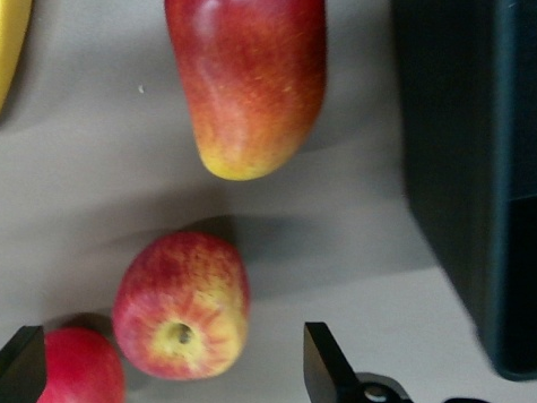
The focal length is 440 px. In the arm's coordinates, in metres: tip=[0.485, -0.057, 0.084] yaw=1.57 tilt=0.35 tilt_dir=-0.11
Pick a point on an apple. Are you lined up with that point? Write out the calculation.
Apple: pixel (181, 307)
Where the gripper would land: (188, 238)
Offset right in the picture ≈ -0.002 m
Offset up in the picture ≈ -0.016 m
Picture right, in the arm's axes = (cos(yaw), sin(yaw)) = (cos(1.57), sin(1.57)) = (0.001, 1.000)
Picture up, in the arm's axes = (-sin(yaw), cos(yaw)) = (-1.000, 0.001)
Move = offset right × picture right + offset up × picture up = -0.002 × (0.001, 1.000) + (-0.016) × (-1.000, 0.001) = (0.016, -0.002) m
Target = tip + move = (0.485, -0.057) + (0.016, -0.002) = (0.501, -0.059) m
Distance to move = √(0.016² + (-0.002)²) = 0.016 m
Lined up (within 0.02 m)? 0.016 < 0.02, so yes
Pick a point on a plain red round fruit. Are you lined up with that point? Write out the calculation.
Plain red round fruit: pixel (71, 389)
Where the gripper would land: (188, 238)
Offset right in the picture ≈ -0.066 m
Offset up in the picture ≈ -0.083 m
Picture right, in the arm's axes = (cos(yaw), sin(yaw)) = (cos(1.57), sin(1.57)) = (0.001, 1.000)
Picture up, in the arm's axes = (-sin(yaw), cos(yaw)) = (-1.000, 0.001)
Move = offset right × picture right + offset up × picture up = -0.066 × (0.001, 1.000) + (-0.083) × (-1.000, 0.001) = (0.083, -0.066) m
Target = tip + move = (0.485, -0.057) + (0.083, -0.066) = (0.568, -0.123) m
Distance to move = √(0.083² + (-0.066)²) = 0.106 m
Lined up (within 0.02 m)? 0.106 ≥ 0.02, so no
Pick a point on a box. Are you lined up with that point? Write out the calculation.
Box: pixel (484, 118)
Where the gripper would land: (188, 238)
Offset right in the picture ≈ 0.094 m
Offset up in the picture ≈ 0.083 m
Picture right, in the arm's axes = (cos(yaw), sin(yaw)) = (cos(1.57), sin(1.57)) = (0.001, 1.000)
Picture up, in the arm's axes = (-sin(yaw), cos(yaw)) = (-1.000, 0.001)
Move = offset right × picture right + offset up × picture up = 0.094 × (0.001, 1.000) + 0.083 × (-1.000, 0.001) = (-0.083, 0.094) m
Target = tip + move = (0.485, -0.057) + (-0.083, 0.094) = (0.402, 0.037) m
Distance to move = √((-0.083)² + 0.094²) = 0.125 m
Lined up (within 0.02 m)? 0.125 ≥ 0.02, so no
